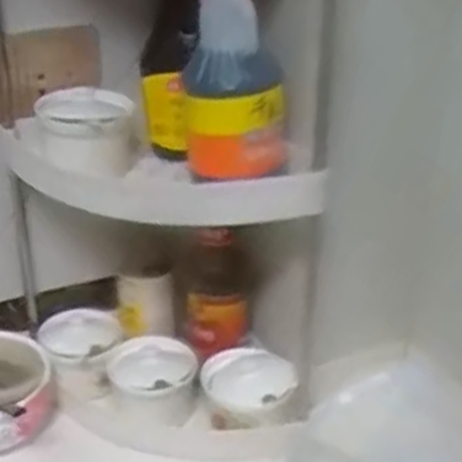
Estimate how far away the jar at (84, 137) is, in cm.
82.9
